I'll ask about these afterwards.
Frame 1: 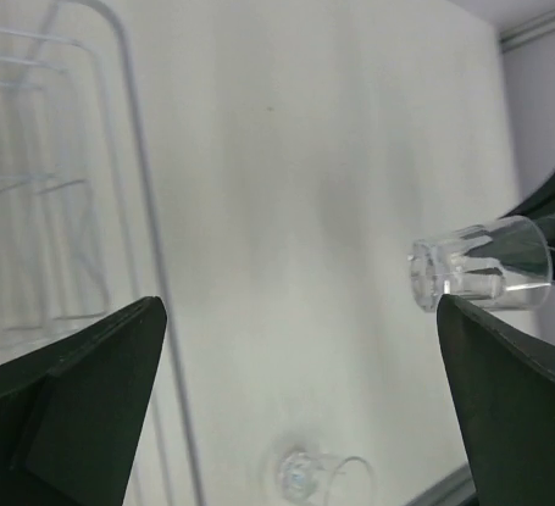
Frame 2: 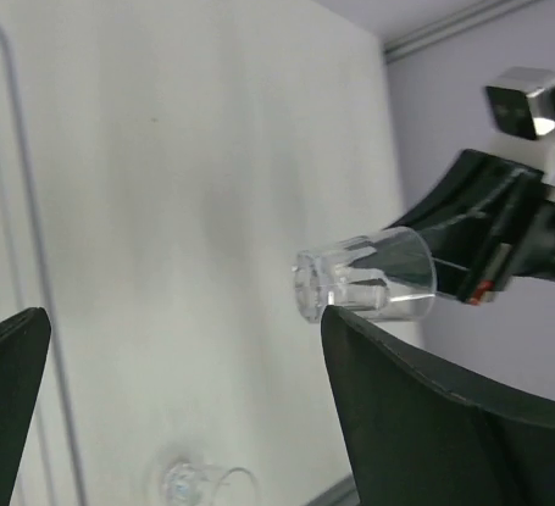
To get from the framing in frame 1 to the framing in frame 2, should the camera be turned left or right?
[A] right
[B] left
[A]
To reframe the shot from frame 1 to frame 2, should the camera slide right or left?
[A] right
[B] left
[A]
